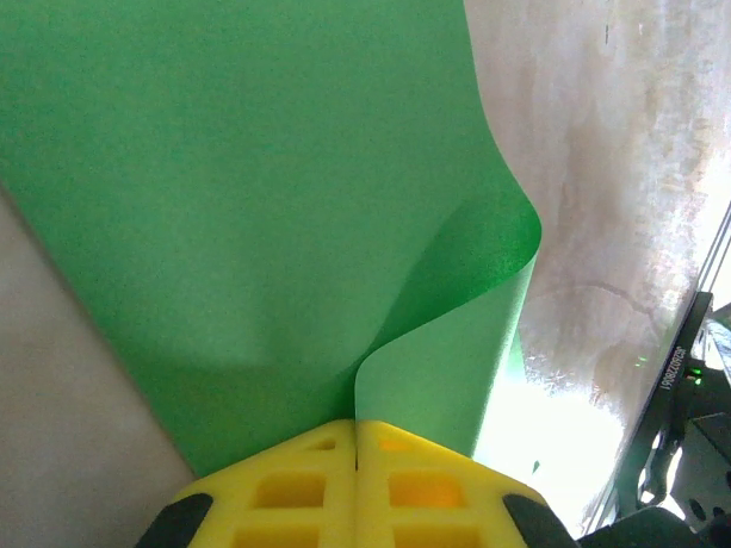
Let me know the depth of the paper at 217,162. Reply in plain English. From the viewpoint of this photo, the paper at 217,162 is 0.067m away.
depth of the table at 550,424
Reply in plain English. The camera sees the table at 550,424 at a depth of 0.181m.
camera to the point at 309,186 distance pls
Reply in plain English. The camera sees the point at 309,186 at a depth of 0.080m.
